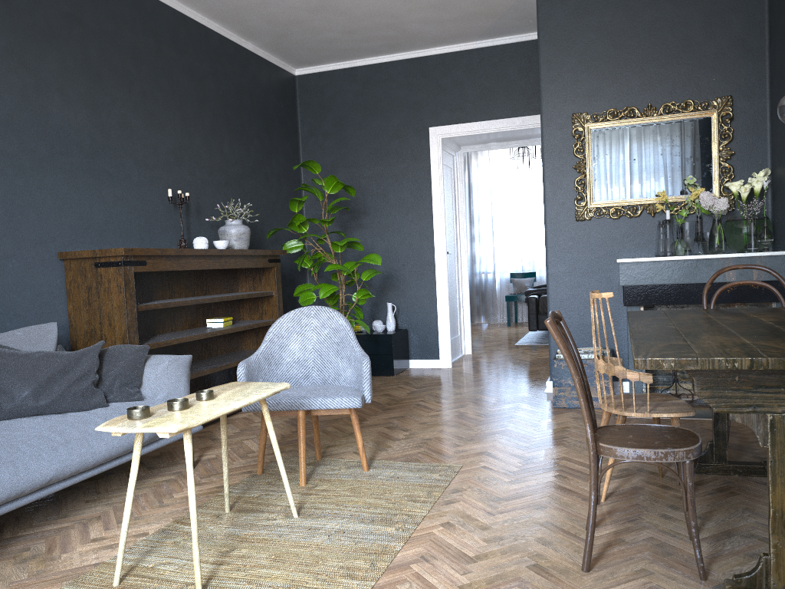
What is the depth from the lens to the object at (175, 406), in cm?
234.1
